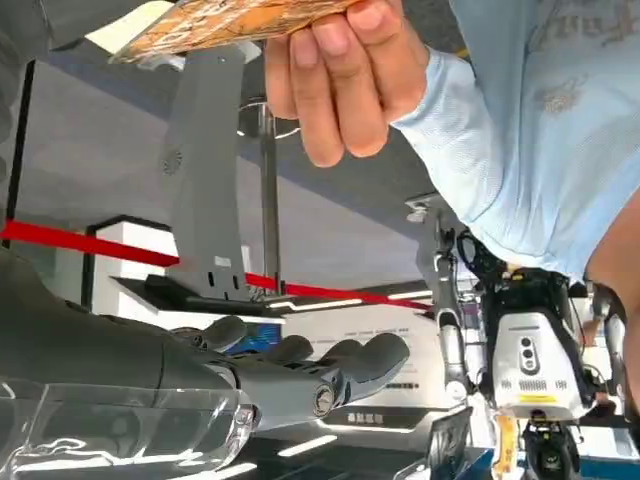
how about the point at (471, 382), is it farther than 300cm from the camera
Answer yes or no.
No.
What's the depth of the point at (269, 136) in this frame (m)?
About 2.211m.
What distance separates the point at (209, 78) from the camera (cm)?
About 157.9cm.
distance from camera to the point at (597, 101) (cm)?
About 50.0cm.
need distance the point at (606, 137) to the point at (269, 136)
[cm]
About 185.2cm.
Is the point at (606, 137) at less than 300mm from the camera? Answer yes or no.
No.
